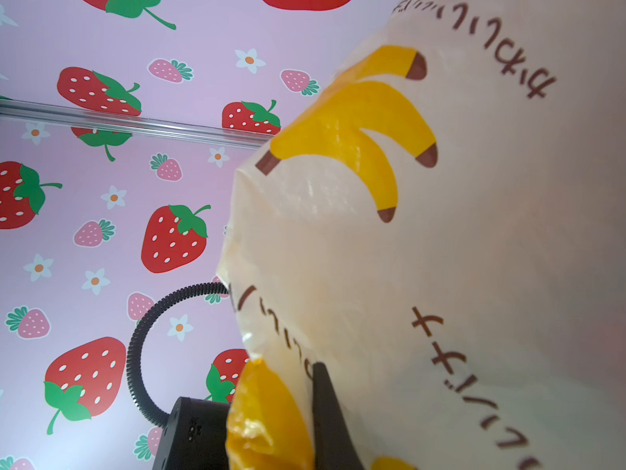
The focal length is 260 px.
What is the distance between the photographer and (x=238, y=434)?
6.7 centimetres

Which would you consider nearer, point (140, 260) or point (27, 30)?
point (27, 30)

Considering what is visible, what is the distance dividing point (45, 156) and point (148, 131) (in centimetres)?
27.0

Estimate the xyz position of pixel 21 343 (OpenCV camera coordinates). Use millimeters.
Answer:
(-714, 249, 647)

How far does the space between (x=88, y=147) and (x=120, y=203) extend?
181mm

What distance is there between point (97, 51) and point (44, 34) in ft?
0.279

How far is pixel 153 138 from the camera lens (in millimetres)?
781

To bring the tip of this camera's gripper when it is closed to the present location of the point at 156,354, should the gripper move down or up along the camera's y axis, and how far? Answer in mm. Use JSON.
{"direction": "down", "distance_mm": 246}

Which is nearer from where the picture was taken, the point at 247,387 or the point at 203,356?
the point at 247,387

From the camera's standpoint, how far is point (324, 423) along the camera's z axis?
0.067m

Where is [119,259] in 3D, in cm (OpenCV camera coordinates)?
(-52.6, 6.3, 71.5)

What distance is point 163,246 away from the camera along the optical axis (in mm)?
741

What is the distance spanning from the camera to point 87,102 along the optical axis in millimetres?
698

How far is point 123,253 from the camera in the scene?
72.0cm

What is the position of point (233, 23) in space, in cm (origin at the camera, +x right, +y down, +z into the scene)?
(-14.6, -36.4, 47.4)

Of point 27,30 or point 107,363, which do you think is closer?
point 27,30

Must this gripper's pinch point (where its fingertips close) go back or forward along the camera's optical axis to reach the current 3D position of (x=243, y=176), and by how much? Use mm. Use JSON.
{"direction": "forward", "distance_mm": 32}

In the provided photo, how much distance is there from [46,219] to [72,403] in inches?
17.44

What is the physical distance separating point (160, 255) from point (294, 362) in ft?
2.538

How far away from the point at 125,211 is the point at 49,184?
0.202 metres

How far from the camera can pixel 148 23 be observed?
47.7 cm

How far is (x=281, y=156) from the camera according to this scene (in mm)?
128

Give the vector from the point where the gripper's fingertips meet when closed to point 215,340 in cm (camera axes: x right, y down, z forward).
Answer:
(-26.8, 22.3, 63.5)

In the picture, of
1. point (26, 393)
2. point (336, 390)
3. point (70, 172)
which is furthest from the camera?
point (70, 172)

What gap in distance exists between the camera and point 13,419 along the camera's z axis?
62.4 cm

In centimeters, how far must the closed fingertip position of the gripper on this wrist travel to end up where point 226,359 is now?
72.9

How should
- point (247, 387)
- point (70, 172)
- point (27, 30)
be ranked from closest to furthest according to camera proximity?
point (247, 387)
point (27, 30)
point (70, 172)
